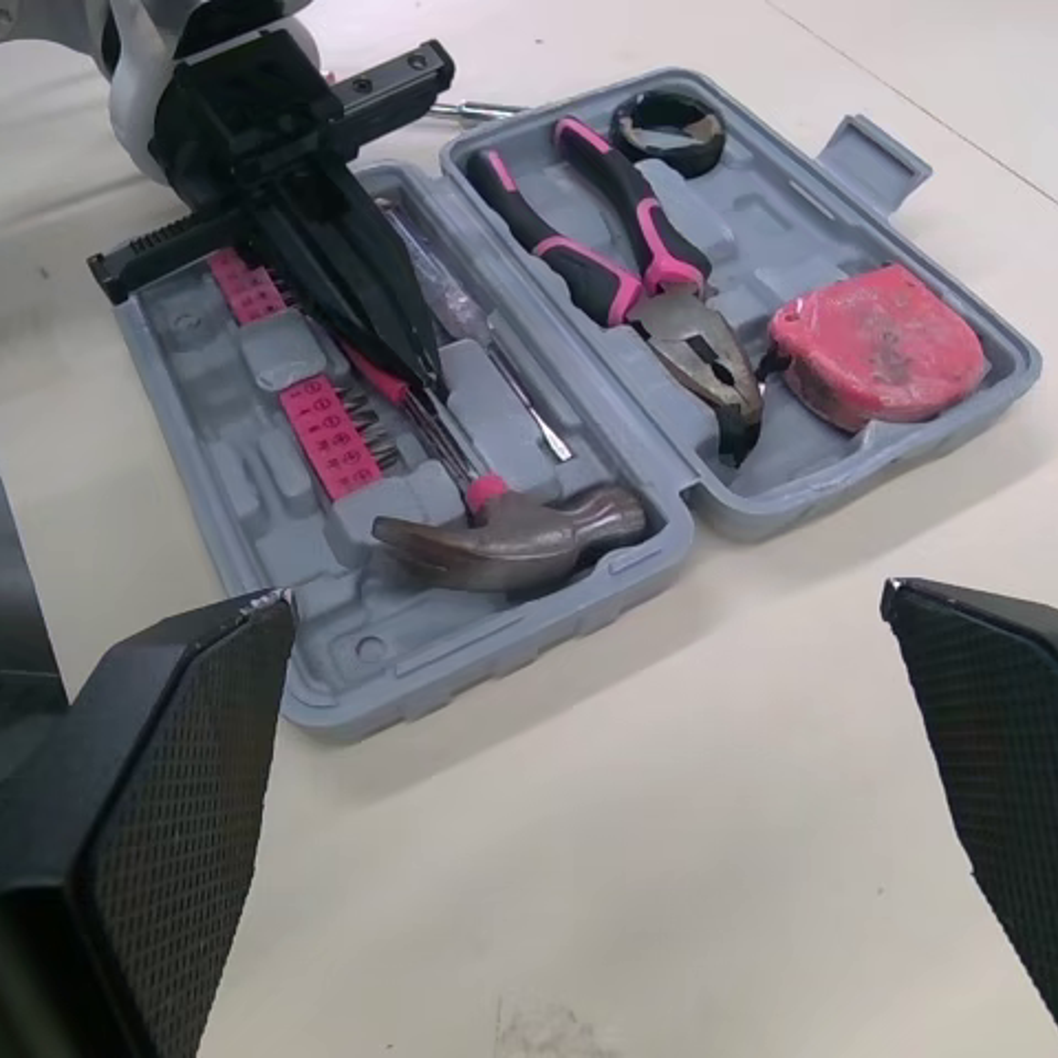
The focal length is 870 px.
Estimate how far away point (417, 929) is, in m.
0.201
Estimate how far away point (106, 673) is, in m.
0.072
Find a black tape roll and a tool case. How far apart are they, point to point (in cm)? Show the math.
Black tape roll: pixel (671, 126), depth ≈ 36.0 cm
Tool case: pixel (783, 221), depth ≈ 31.8 cm
Difference in the image plane ≈ 6.4 cm
Depth difference = 36.0 - 31.8 = 4.2 cm
Distance = √(difference in the image plane² + depth difference²) = √(6.4² + 4.2²) = 7.7 cm
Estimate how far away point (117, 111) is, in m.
0.253
